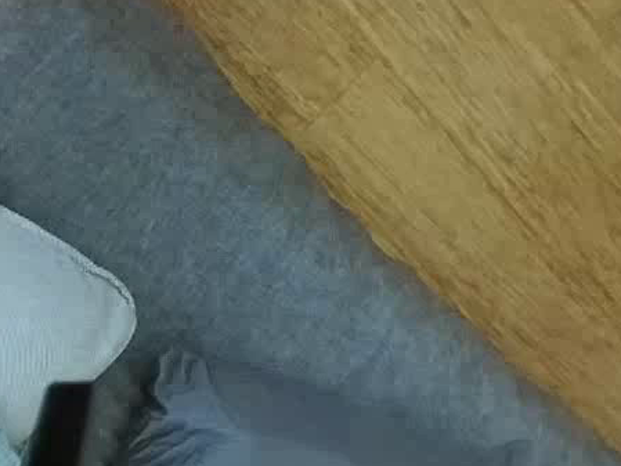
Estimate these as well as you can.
- Can you tell how far the point at (x=592, y=105) is from the camera, in cm?
= 156.2
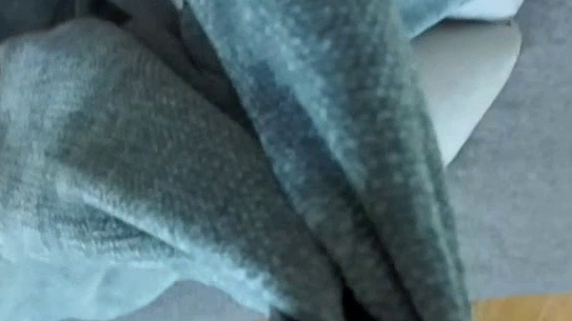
- Can you tell how far the point at (x=274, y=109) is from the camera, in cm?
= 15.9
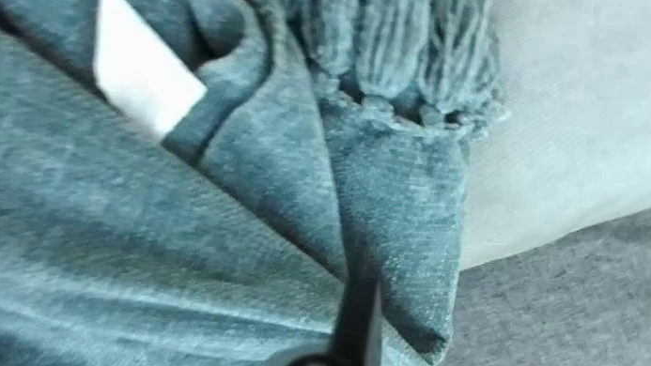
- Can you tell how far the small white tag at (x=147, y=66) is from the camera, in cm?
= 30.2
